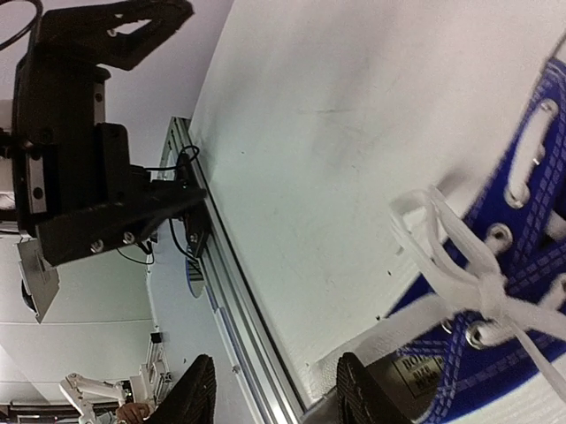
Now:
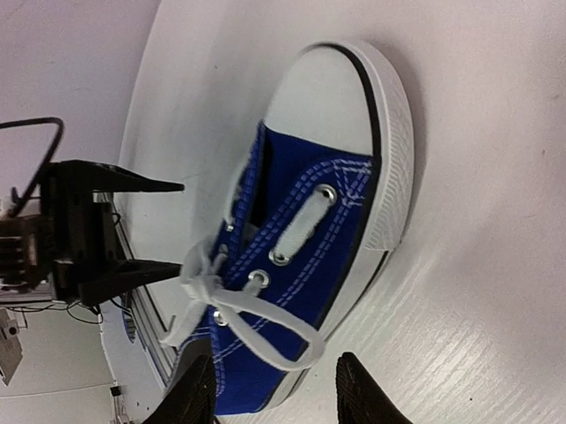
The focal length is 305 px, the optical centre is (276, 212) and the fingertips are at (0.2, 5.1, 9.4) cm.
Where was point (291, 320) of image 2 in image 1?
out of view
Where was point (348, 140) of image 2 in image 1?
out of view
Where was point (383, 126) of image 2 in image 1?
out of view
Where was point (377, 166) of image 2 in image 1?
out of view
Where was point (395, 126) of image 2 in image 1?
out of view
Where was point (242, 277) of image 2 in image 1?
[542, 283]
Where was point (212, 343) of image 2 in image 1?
[447, 369]
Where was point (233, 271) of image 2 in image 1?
[530, 272]
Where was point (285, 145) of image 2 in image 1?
out of view
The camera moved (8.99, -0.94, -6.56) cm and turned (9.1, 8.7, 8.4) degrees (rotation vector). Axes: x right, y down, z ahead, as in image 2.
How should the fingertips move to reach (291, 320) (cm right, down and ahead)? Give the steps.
In image 1: out of view, so can't triangulate
Depth ≈ 13.3 cm
Right of the camera ≈ 0.7 cm
Down from the camera ≈ 4.9 cm
From the fingertips = (right, down, depth) - fingertips = (0.7, 4.9, 13.3) - (0.2, 5.1, 9.4) = (0.5, -0.2, 3.9) cm
Would closing now pinch that exact spot? no
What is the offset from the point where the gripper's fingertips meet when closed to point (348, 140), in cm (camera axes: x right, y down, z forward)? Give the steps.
In image 1: out of view, so can't triangulate
Depth ≈ 12.0 cm
Right of the camera ≈ 3.0 cm
Down from the camera ≈ -3.0 cm
From the fingertips = (right, down, depth) - fingertips = (3.0, -3.0, 12.0) - (0.2, 5.1, 9.4) = (2.8, -8.1, 2.6) cm
Would closing now pinch that exact spot? no
